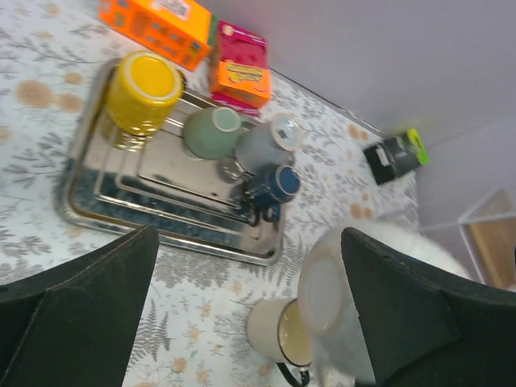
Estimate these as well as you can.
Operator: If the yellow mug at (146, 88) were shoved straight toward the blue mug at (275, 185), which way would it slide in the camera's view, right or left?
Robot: right
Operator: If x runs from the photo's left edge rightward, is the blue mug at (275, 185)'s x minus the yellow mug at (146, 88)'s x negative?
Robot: no
